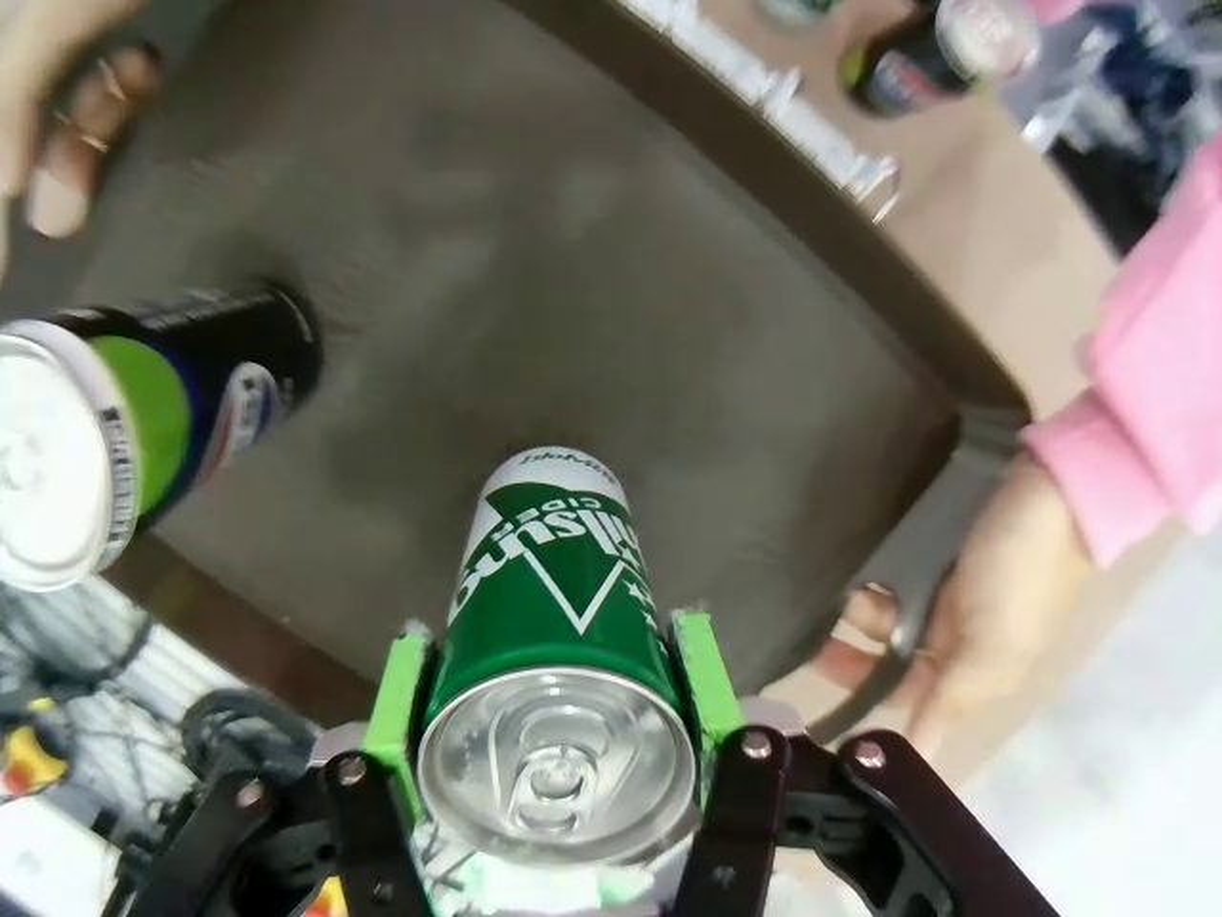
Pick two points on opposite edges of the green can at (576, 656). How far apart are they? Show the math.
True span ≈ 4.3 cm
Endpoints: (440, 656), (669, 656)
Apparent span = 669 - 440 = 229 px
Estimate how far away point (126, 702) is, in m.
0.62
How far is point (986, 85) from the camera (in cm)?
27.1
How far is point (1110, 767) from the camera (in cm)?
125.2
